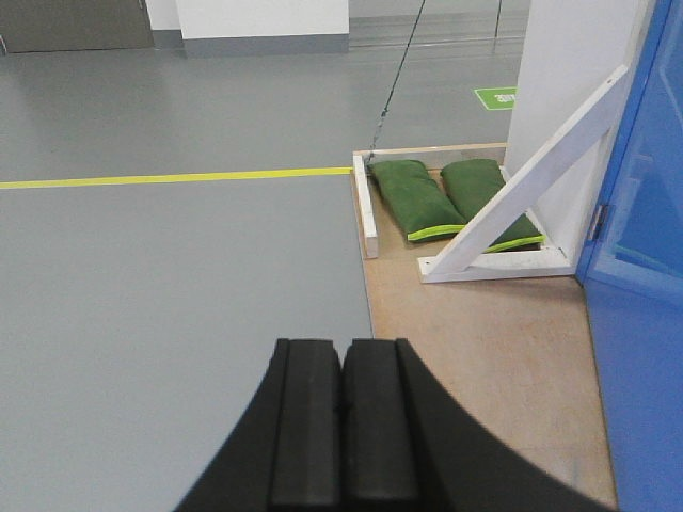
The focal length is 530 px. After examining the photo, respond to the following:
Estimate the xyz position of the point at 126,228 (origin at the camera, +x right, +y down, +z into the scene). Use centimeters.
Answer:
(-70.4, -3.5, 174.6)

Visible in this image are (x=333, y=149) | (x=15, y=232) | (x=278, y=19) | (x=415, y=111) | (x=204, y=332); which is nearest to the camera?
(x=204, y=332)

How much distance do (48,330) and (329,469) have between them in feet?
4.97

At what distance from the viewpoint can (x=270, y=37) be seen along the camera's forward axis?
3.15 m

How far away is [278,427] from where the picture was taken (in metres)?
0.09

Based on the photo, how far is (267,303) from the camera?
143.3 cm

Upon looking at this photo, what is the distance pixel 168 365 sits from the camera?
1271 mm

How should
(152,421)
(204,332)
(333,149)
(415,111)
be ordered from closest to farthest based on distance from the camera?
(152,421) < (204,332) < (333,149) < (415,111)

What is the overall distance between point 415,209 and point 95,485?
106.8cm

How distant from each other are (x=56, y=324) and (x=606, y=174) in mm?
1430

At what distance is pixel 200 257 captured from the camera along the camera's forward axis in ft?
5.27

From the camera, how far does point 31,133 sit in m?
2.39

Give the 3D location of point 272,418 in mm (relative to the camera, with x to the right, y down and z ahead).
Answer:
(-12, 32, 93)

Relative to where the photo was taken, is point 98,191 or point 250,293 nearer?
point 250,293

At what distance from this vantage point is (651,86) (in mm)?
1074

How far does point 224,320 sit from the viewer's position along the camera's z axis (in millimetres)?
1389

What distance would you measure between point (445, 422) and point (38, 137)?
2.68 meters

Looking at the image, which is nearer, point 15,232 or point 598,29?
point 598,29

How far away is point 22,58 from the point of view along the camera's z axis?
330.9 cm

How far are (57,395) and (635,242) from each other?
4.258 feet

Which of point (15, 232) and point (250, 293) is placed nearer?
point (250, 293)

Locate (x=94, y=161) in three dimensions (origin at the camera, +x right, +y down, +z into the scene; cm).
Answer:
(-99.3, -31.4, 214.6)

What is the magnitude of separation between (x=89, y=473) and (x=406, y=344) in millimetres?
1155
